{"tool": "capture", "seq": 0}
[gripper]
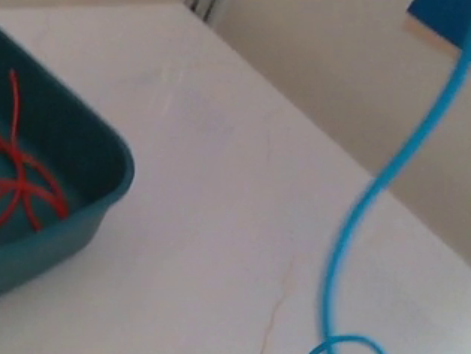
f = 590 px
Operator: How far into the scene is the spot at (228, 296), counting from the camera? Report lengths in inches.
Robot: 16.2 in
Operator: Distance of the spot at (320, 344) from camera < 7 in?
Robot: No
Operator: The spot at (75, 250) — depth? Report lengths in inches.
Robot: 14.2 in
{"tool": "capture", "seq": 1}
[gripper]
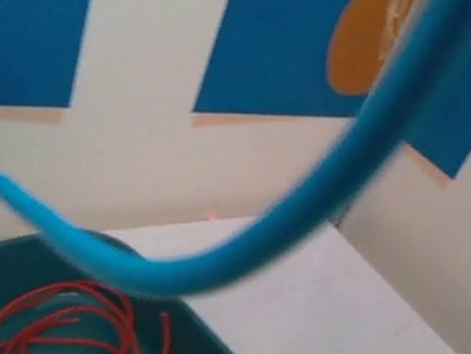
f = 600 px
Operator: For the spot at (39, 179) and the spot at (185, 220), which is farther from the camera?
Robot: The spot at (185, 220)
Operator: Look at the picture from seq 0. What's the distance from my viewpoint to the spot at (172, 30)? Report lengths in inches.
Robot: 26.7 in
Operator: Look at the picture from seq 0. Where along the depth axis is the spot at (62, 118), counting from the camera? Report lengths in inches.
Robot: 15.7 in
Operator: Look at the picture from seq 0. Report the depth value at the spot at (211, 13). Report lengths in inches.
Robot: 30.4 in
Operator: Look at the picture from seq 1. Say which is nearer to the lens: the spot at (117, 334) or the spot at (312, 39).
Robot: The spot at (117, 334)
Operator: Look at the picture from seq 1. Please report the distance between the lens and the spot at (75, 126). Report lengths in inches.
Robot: 21.7 in
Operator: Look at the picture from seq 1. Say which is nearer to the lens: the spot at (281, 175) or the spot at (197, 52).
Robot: The spot at (197, 52)
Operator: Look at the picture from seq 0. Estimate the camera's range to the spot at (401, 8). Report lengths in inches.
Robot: 25.0 in
